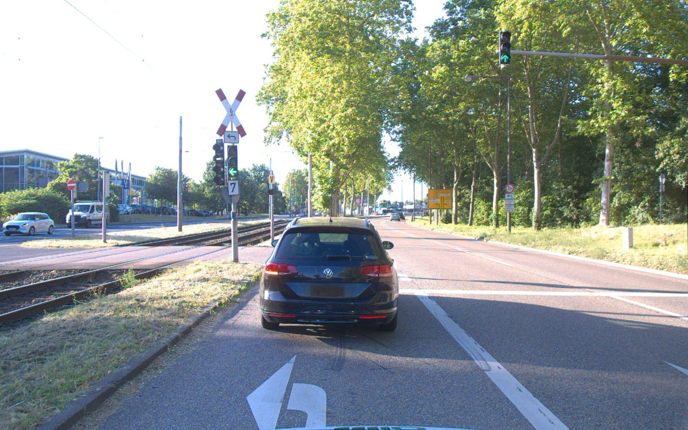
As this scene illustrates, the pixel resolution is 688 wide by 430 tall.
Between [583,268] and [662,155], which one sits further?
[662,155]

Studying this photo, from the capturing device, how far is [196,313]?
819 cm

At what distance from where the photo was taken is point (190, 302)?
8.78 meters

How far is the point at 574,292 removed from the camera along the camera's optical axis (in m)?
11.7

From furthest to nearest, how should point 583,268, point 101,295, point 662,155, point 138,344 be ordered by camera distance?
point 662,155
point 583,268
point 101,295
point 138,344

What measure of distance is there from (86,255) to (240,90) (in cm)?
953

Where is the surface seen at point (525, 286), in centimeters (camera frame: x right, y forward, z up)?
(382, 1260, -156)

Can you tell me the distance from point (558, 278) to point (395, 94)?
905 inches

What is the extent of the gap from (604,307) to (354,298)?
5.46m

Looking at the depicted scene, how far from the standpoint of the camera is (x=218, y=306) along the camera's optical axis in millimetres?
8811

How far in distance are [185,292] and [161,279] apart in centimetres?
271

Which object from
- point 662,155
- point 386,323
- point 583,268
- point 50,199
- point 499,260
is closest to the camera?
point 386,323

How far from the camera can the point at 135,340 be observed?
636 cm

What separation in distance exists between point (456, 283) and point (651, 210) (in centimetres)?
3277

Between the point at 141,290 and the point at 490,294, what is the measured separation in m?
6.49

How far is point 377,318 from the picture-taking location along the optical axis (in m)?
6.66

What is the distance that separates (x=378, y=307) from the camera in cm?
665

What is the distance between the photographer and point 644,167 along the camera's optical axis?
34.5 metres

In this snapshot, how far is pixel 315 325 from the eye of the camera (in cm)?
665

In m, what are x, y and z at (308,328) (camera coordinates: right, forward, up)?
(-0.49, 6.86, -1.32)

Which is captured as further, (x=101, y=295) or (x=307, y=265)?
(x=101, y=295)

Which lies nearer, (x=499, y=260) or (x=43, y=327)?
(x=43, y=327)

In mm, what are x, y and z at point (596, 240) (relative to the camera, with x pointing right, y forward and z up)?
(10133, 23785, -1157)
